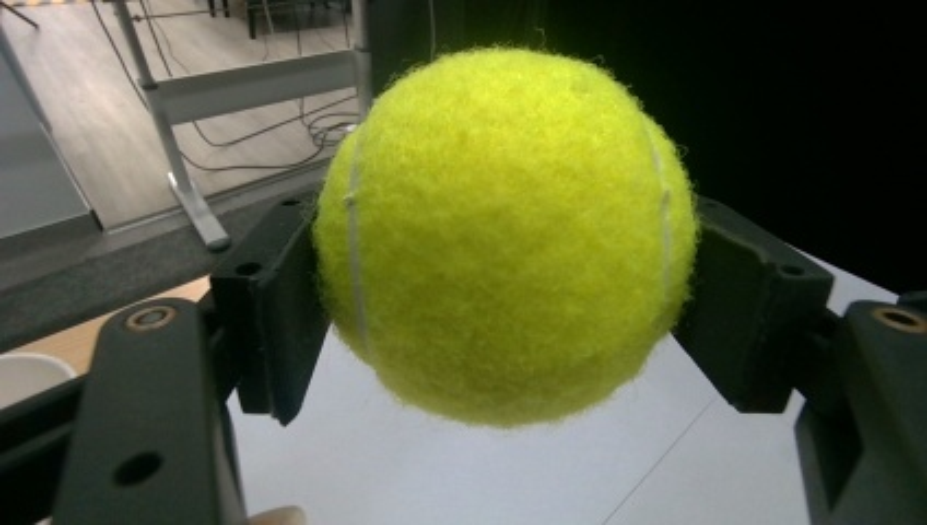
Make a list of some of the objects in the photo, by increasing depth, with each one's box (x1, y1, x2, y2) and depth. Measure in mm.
1. grey metal stand: [114, 0, 372, 252], 1514 mm
2. black cable: [304, 114, 359, 147], 2202 mm

